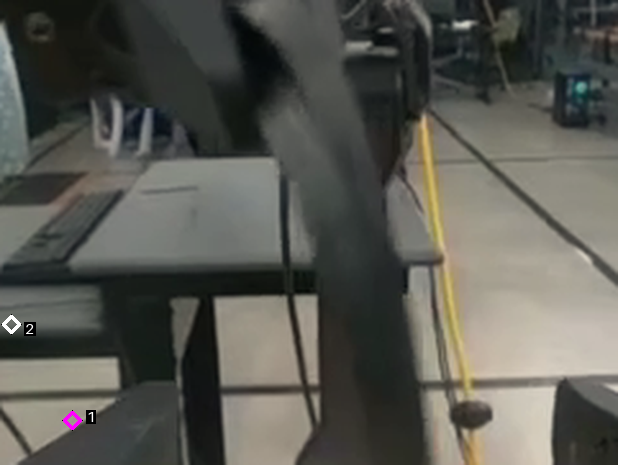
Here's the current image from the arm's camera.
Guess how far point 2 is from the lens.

3.4 ft

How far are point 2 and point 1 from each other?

5.7 ft

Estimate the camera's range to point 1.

8.7 ft

